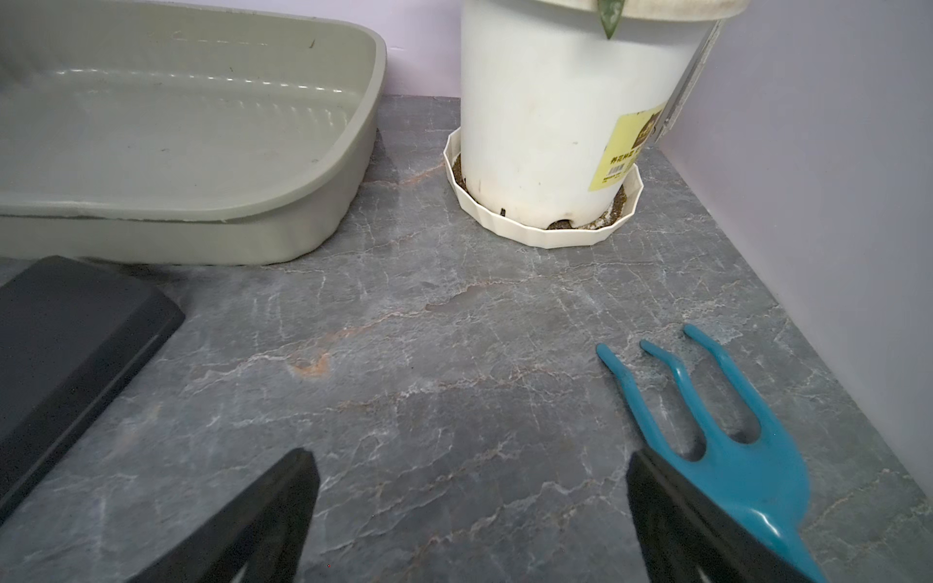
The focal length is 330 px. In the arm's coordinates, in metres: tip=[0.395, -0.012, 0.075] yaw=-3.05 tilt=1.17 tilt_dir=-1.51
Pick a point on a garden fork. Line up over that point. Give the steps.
Garden fork: pixel (750, 476)
Where the gripper would land: (458, 507)
Error right in the image ≈ 0.133 m
Error up in the image ≈ 0.013 m
Image right, in the arm's axes = (cos(yaw), sin(yaw)) = (cos(-3.05), sin(-3.05)) = (-0.996, -0.091)
Image up, in the arm's axes = (-sin(yaw), cos(yaw)) = (0.091, -0.996)
Move = error right × image right + error up × image up = 0.133 × (-0.996, -0.091) + 0.013 × (0.091, -0.996) = (-0.131, -0.025) m
Target = tip + move = (0.395, -0.012) + (-0.131, -0.025) = (0.264, -0.037) m
Distance to move = √((-0.131)² + (-0.025)²) = 0.133 m
Lined up already (within 0.02 m)? 0.133 ≥ 0.02, so no
